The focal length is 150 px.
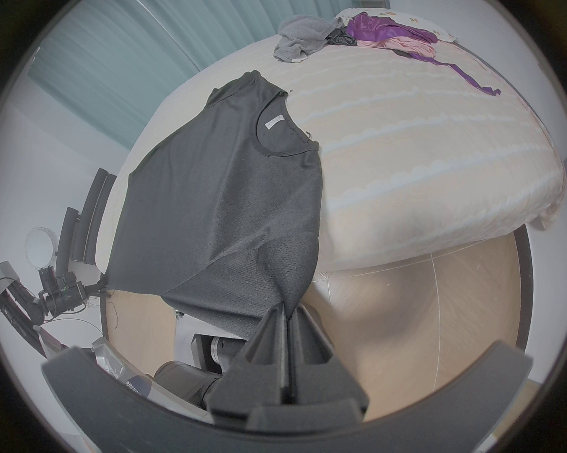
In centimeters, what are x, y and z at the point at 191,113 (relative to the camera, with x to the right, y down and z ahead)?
(-30.1, -36.9, 38.2)

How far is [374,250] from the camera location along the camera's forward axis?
0.152 m

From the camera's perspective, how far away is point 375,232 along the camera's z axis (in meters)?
0.142

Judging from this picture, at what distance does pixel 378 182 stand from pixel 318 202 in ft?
0.229

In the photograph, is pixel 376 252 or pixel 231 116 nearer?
pixel 376 252

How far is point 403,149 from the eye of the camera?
0.142m

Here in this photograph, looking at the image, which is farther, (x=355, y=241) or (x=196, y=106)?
(x=196, y=106)

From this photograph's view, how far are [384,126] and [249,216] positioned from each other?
214 millimetres

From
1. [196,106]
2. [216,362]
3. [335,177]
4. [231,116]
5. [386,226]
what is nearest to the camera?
[386,226]

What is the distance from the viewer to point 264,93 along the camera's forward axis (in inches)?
9.08

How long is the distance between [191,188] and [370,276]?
571 millimetres

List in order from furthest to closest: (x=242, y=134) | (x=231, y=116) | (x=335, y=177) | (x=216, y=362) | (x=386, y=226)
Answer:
(x=216, y=362), (x=231, y=116), (x=242, y=134), (x=335, y=177), (x=386, y=226)

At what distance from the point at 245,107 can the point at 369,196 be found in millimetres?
266

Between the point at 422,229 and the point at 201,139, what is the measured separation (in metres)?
0.383

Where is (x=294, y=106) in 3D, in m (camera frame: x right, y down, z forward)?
(0.019, -0.208, 0.223)

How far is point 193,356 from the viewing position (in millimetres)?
330

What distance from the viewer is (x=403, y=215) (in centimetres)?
13.3

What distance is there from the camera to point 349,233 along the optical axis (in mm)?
148

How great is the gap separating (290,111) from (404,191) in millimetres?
216

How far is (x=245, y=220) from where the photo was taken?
17.9cm

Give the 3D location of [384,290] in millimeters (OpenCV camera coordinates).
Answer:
(347, 217, 444)

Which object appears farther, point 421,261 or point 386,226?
point 421,261

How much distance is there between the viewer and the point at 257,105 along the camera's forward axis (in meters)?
0.228
